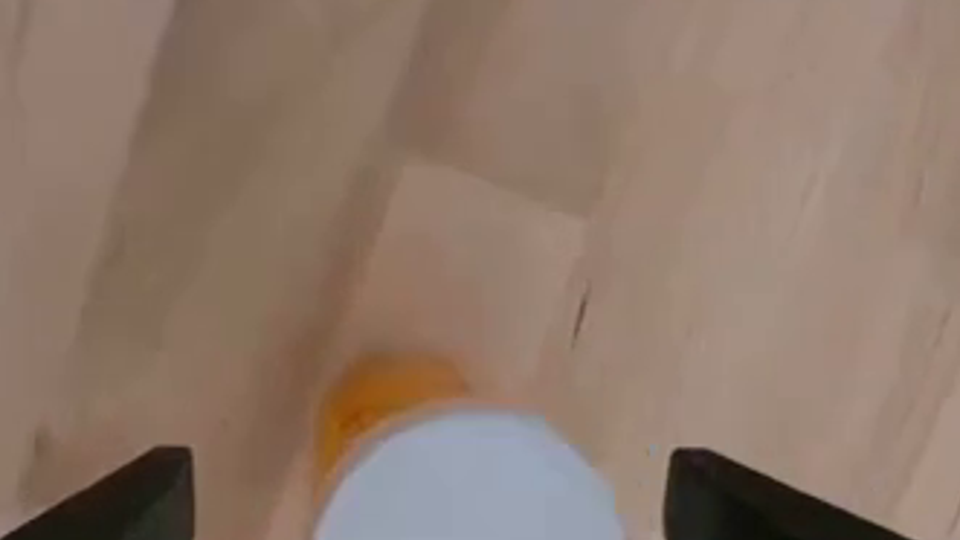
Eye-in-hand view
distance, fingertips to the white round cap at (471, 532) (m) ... 0.024
